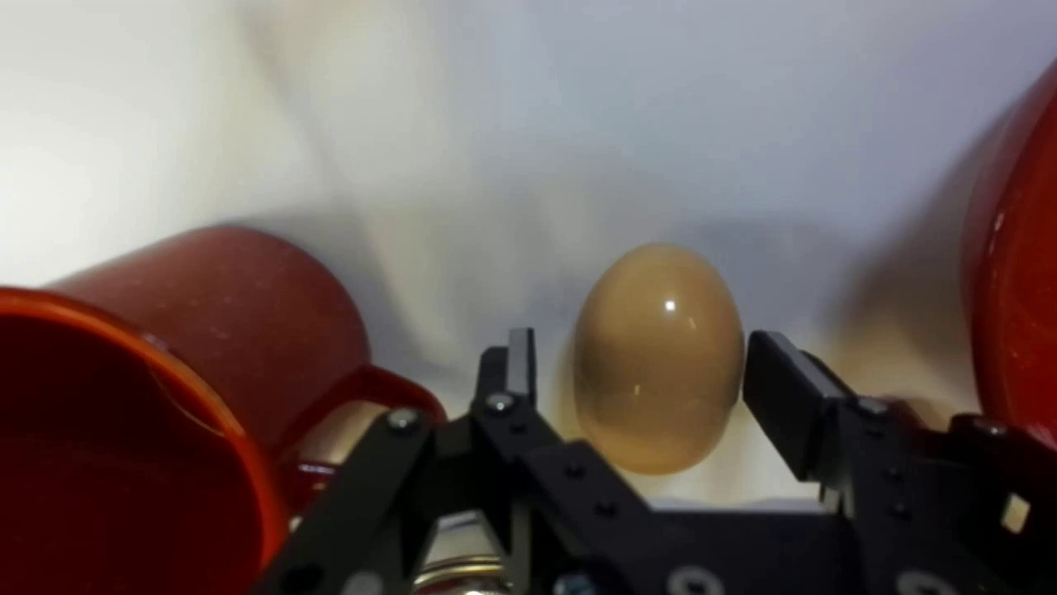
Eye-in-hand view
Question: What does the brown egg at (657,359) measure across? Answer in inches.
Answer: I'd put it at 1.8 in.

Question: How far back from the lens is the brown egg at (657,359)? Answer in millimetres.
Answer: Roughly 155 mm from the viewpoint.

